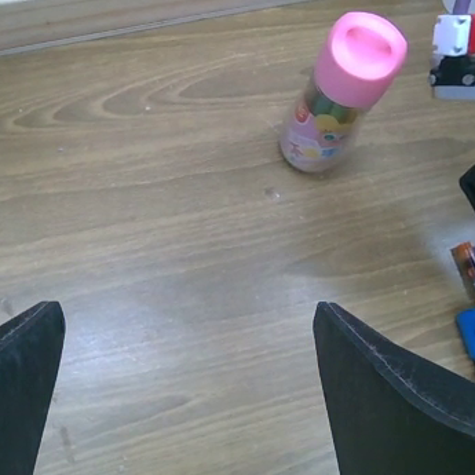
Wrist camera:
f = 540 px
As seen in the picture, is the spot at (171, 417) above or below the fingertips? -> Below
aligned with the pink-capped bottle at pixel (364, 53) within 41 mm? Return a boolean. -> False
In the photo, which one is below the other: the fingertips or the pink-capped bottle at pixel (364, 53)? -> The fingertips
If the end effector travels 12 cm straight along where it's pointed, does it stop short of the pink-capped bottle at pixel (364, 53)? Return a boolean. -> True
